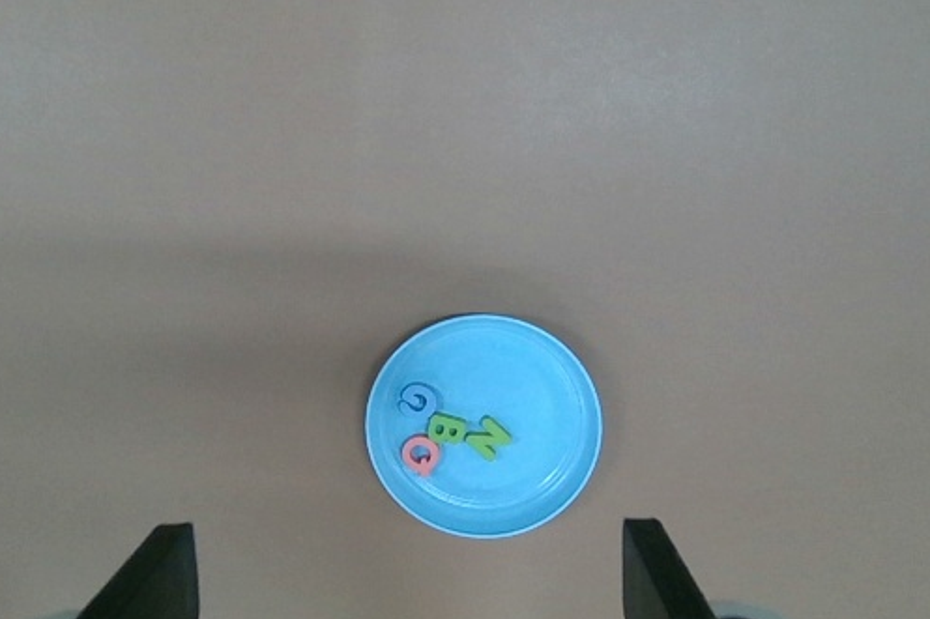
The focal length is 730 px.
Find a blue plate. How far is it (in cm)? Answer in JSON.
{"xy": [483, 416], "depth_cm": 62.4}
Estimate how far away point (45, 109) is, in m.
0.599
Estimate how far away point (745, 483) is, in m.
0.629
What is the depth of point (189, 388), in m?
0.635
